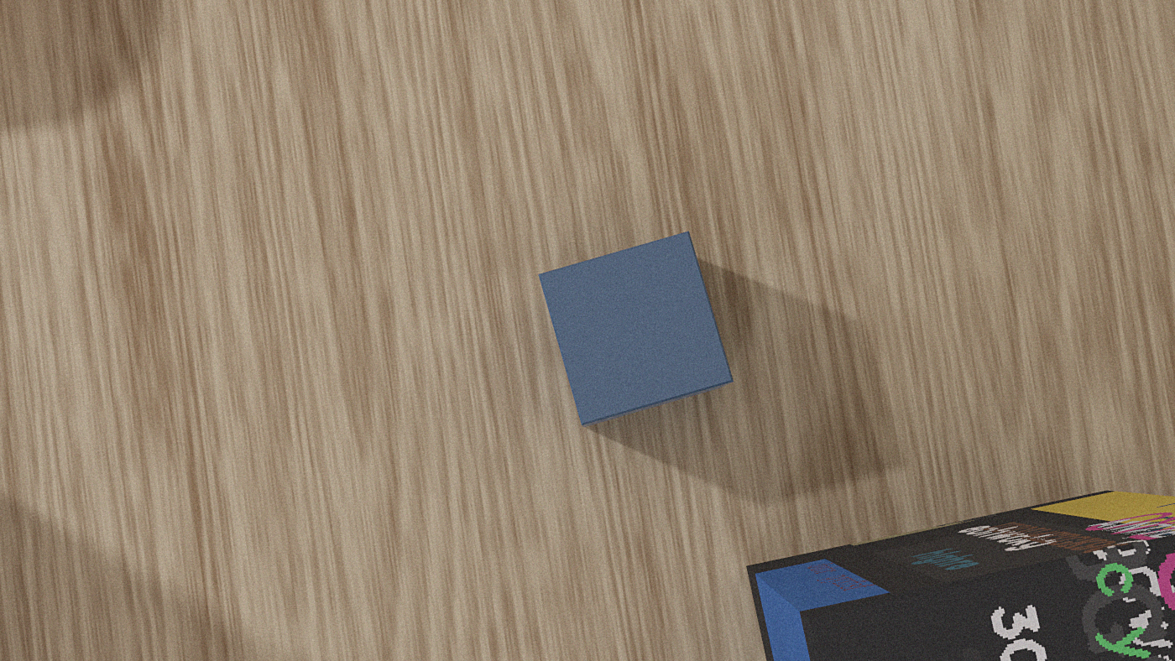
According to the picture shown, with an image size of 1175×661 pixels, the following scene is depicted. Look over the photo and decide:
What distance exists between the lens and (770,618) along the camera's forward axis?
23.5 centimetres

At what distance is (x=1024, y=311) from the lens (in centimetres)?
26.6

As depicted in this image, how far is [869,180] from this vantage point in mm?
269

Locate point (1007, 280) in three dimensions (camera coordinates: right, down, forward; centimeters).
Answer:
(7.8, -0.9, 26.7)

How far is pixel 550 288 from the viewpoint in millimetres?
241

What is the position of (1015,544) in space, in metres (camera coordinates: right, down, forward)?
(0.063, 0.032, 0.213)

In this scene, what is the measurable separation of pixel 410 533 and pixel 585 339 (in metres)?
0.05

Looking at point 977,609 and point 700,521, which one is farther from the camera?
point 700,521

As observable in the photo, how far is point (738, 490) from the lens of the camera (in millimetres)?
264

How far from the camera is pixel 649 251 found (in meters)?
0.24

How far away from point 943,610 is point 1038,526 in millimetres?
49

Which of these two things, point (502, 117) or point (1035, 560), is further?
point (502, 117)

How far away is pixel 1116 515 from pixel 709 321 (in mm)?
70

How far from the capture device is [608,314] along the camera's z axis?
0.24 meters

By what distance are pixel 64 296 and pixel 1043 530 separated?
0.583ft

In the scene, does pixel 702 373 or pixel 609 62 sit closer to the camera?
pixel 702 373

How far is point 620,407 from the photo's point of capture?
0.786 ft
